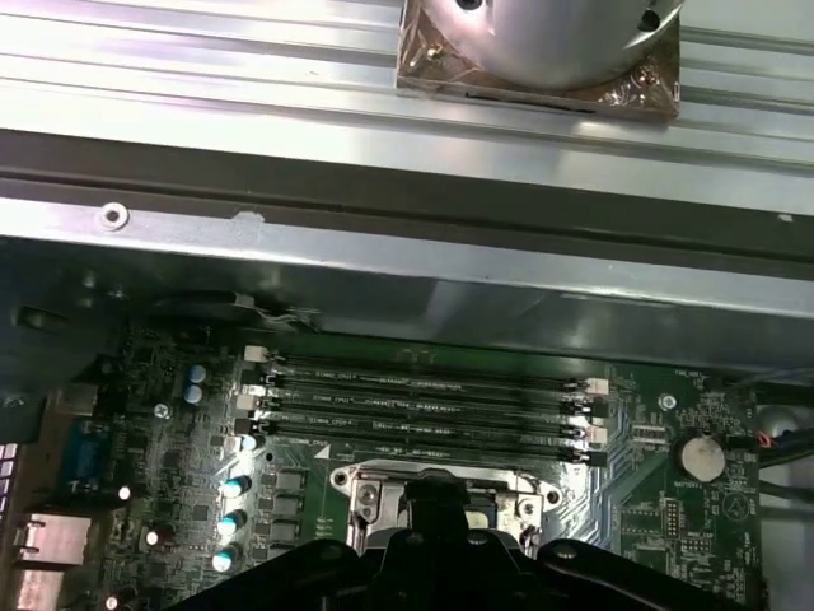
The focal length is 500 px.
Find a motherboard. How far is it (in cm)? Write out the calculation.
Pixel: (224, 442)
Edge pixels: (61, 467), (757, 464)
Size in pixels = sqrt((757 - 61)**2 + (467 - 464)**2) = 696 px
Real size ~ 31.0 cm
Depth = focal length * real size / size in pixels = 500 * 31.0 / 696 = 22.3 cm
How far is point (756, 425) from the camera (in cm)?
23.6
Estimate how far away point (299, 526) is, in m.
0.219
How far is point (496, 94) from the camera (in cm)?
28.1
